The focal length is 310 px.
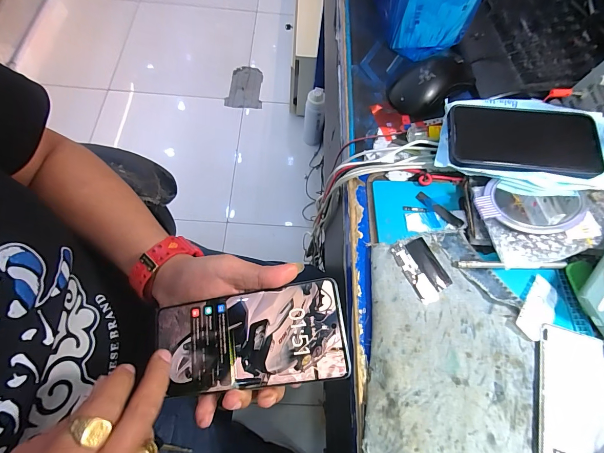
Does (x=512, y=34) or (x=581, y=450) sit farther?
(x=512, y=34)

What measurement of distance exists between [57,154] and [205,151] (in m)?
1.374

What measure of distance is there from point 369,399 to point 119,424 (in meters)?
0.207

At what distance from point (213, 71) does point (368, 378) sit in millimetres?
2132

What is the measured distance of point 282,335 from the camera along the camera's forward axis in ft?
0.809

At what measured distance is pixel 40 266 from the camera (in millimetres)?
250

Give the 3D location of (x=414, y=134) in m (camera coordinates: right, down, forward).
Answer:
(0.145, -0.119, 0.404)

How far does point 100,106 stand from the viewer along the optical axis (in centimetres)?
149.4

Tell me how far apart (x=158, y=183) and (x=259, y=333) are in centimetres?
33.4

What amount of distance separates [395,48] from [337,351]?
1.474 feet

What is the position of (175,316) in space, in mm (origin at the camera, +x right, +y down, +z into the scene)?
(-110, 79, 273)

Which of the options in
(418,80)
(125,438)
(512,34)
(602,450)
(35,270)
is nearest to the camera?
(125,438)

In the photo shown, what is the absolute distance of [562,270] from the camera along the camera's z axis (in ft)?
1.131

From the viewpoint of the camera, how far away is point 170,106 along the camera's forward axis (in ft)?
4.983

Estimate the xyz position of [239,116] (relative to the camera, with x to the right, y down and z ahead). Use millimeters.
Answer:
(-307, -542, 1536)

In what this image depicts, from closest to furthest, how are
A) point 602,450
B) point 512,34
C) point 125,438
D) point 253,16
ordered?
1. point 125,438
2. point 602,450
3. point 512,34
4. point 253,16

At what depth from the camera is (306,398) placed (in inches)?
39.70

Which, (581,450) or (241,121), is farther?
(241,121)

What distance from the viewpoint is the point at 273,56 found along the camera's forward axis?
72.03 inches

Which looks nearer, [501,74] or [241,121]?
[501,74]

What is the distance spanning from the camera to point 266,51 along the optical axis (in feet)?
5.973

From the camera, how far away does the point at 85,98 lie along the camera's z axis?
1.470 m

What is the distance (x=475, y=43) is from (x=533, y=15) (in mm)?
109
